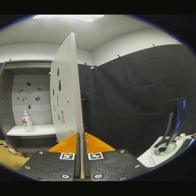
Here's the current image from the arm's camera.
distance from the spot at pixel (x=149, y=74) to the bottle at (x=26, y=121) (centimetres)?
137.3 centimetres.
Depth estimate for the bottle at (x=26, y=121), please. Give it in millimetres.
405 millimetres.
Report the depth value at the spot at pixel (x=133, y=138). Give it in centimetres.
99.6 centimetres.
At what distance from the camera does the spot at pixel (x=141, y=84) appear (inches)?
40.3 inches.
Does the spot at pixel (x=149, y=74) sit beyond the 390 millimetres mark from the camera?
Yes.
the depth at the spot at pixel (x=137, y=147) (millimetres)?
928 millimetres.
